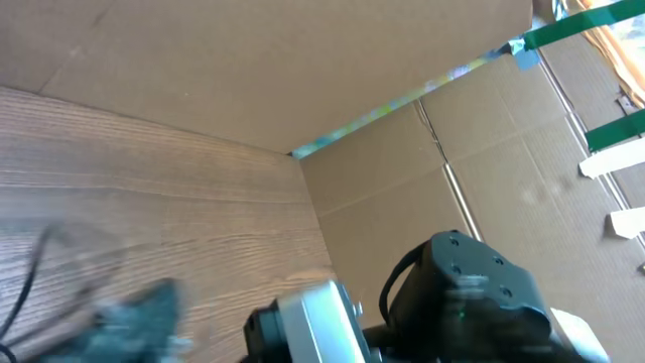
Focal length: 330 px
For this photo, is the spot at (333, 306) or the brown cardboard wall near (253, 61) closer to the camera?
It looks like the spot at (333, 306) is nearer.
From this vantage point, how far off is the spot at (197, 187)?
It's about 71.2 cm away.
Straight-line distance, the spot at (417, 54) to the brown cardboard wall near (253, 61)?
Close to 38.2 cm.
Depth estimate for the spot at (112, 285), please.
It's about 49.3 cm away.
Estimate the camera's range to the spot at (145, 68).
The spot at (145, 68) sits about 53.9 cm away.
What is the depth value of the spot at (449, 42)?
Its depth is about 74.2 cm.
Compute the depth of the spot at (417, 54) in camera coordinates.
It's about 75.3 cm away.
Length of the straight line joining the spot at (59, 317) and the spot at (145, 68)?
Roughly 38.7 cm in a straight line.
